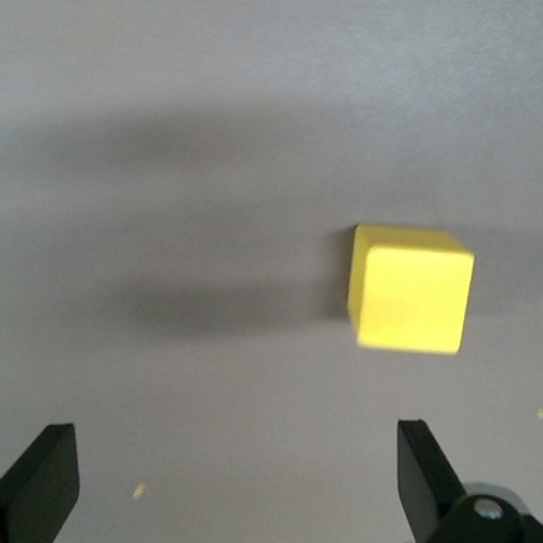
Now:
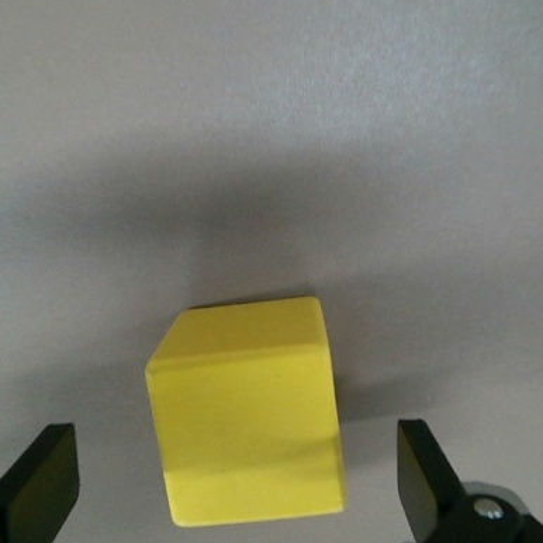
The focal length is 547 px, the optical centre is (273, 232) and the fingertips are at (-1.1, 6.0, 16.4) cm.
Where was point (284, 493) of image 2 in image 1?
[429, 334]
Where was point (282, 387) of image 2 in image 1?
[444, 272]
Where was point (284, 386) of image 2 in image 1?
[445, 271]
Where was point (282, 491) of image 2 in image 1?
[427, 333]
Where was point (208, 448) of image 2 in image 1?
[394, 300]
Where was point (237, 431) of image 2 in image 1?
[412, 293]
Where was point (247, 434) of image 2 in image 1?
[418, 296]
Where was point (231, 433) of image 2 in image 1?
[409, 294]
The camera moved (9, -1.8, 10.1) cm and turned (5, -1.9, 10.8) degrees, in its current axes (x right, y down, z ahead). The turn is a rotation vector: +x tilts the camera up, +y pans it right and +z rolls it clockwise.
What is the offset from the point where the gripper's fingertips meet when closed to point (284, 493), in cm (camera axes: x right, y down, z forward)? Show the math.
In image 1: (429, 334)
Lens distortion: small
With the camera's turn undone = (429, 334) rotated by (-5, 1.9, -10.8) degrees = (473, 351)
Shift in x = 473 - 284 = 189 px
Pixels from centre = 473 - 273 = 200 px
Depth = (focal length * move right - pixels from centre * move ahead) / shift = (547 * 9 - 200 * 10.1) / 189 = (4923 - 2020) / 189 = 2903 / 189 = 15.4 cm
Right of the camera = (x - centre x) * depth / focal length = (284 - 273) * 15.4 / 547 = 0.3 cm
Down from the camera = (y - centre y) * depth / focal length = (493 - 232) * 15.4 / 547 = 7.3 cm
From the fingertips = (right, down, depth) - fingertips = (0.3, 7.3, 15.4) - (-1.1, 6.0, 16.4) = (1.4, 1.3, -1.0) cm
Between the fingers? maybe
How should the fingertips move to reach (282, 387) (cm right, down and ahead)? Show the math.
In image 1: (444, 272)
Lens distortion: small
With the camera's turn undone = (444, 272) rotated by (-5, 1.9, -10.8) degrees = (475, 286)
Shift in x = 475 - 282 = 193 px
Pixels from centre = 475 - 273 = 202 px
Depth = (focal length * move right - pixels from centre * move ahead) / shift = (547 * 9 - 202 * 10.1) / 193 = (4923 - 2040.2) / 193 = 2882.8 / 193 = 14.9 cm
Right of the camera = (x - centre x) * depth / focal length = (282 - 273) * 14.9 / 547 = 0.2 cm
Down from the camera = (y - centre y) * depth / focal length = (387 - 232) * 14.9 / 547 = 4.2 cm
From the fingertips = (right, down, depth) - fingertips = (0.2, 4.2, 14.9) - (-1.1, 6.0, 16.4) = (1.3, -1.8, -1.5) cm
Between the fingers? no
